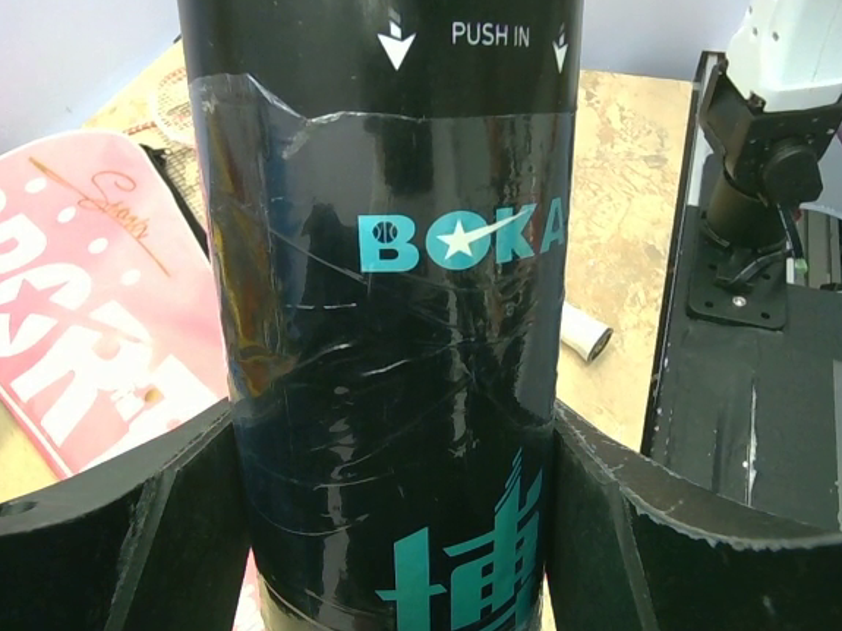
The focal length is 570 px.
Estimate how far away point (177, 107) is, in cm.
67.9
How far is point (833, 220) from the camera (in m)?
0.487
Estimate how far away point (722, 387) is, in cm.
40.4
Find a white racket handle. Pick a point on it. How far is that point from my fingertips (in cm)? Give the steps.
Where the fingertips would meet: pixel (399, 402), depth ≈ 14.8 cm
White racket handle: pixel (586, 333), depth ≈ 42.4 cm
Ahead = object depth - fingertip depth = 42.4 - 14.8 = 27.6 cm
Right of the fingertips ≈ 12.3 cm
Down from the fingertips ≈ -0.6 cm
Total distance = √(ahead² + right² + down²) = √(27.6² + 12.3² + (-0.6)²) = 30.2 cm
